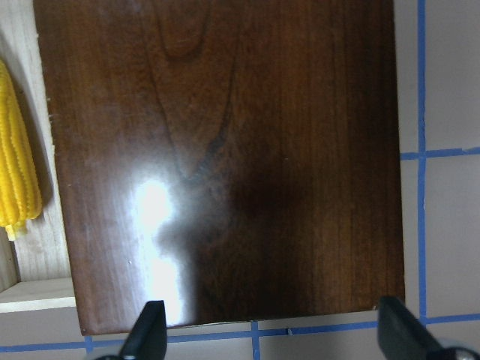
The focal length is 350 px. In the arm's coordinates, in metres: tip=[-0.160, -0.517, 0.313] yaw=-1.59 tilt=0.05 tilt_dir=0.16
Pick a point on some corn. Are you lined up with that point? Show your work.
Corn: pixel (16, 173)
Going straight down, the gripper lands at: (260, 245)
Offset right in the picture ≈ -0.222 m
Offset up in the picture ≈ 0.058 m
Picture right, in the arm's axes = (cos(yaw), sin(yaw)) = (cos(-1.59), sin(-1.59)) = (-0.019, -1.000)
Picture up, in the arm's axes = (-sin(yaw), cos(yaw)) = (1.000, -0.019)
Move = offset right · picture right + offset up · picture up = -0.222 · (-0.019, -1.000) + 0.058 · (1.000, -0.019) = (0.062, 0.221) m
New position = tip + move = (-0.160, -0.517) + (0.062, 0.221) = (-0.098, -0.296) m
Length of the move = √(0.062² + 0.221²) = 0.230 m
Lined up (within 0.02 m)? 0.230 ≥ 0.02, so no
